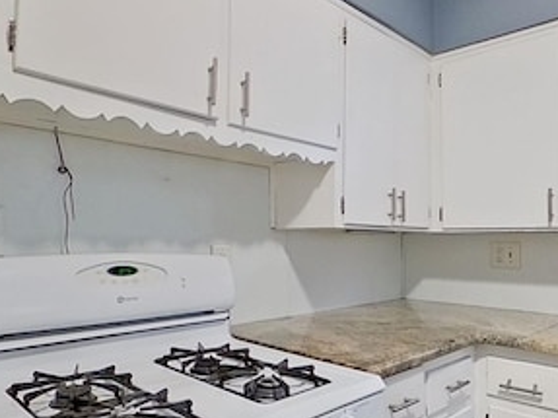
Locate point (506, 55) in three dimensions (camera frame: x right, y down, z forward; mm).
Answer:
(911, -618, 2146)

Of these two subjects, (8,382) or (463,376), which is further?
(463,376)

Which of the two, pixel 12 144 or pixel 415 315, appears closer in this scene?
pixel 12 144

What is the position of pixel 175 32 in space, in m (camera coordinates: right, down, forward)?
(-0.26, -0.45, 1.30)

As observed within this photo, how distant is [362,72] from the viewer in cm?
193

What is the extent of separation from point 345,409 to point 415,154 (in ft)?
4.45

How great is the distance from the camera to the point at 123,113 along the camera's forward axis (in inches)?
46.9

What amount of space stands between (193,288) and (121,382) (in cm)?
41

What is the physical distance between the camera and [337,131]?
179cm

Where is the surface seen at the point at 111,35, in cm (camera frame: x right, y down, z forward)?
(-38, -39, 117)

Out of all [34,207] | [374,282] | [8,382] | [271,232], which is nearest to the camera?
[8,382]

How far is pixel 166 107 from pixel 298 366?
0.72 m

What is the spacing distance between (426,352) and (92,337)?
90cm

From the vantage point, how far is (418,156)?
2215 millimetres

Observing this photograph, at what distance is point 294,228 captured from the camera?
1.91m

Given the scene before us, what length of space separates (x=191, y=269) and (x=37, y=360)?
1.57ft

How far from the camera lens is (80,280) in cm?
125

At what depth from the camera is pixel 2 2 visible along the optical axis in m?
1.00

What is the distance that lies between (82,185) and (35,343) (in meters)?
0.45

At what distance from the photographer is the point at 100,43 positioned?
3.76ft

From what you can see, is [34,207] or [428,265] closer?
[34,207]

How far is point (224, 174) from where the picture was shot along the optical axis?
1784 mm

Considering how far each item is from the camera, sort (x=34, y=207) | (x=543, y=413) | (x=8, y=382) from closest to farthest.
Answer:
(x=8, y=382), (x=34, y=207), (x=543, y=413)
